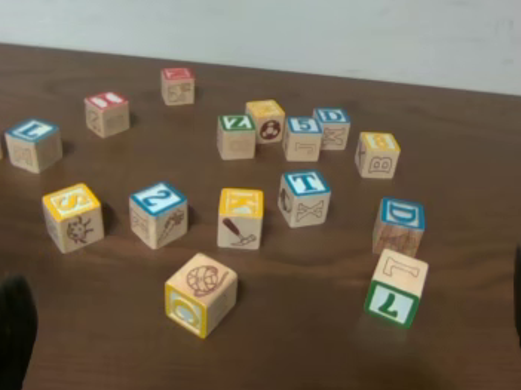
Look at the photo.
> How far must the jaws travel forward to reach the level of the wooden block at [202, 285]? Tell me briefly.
14.1 cm forward.
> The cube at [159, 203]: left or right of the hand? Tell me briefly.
It's left for the cube at [159, 203].
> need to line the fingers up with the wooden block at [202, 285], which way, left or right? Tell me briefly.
Hmm, left.
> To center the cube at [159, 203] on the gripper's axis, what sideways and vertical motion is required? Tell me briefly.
Move 7.7 cm left and 10.1 cm down.
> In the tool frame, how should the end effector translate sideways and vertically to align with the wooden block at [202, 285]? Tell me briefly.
Move the gripper 4.0 cm left and 11.4 cm down.
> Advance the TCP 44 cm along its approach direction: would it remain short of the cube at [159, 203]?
No.
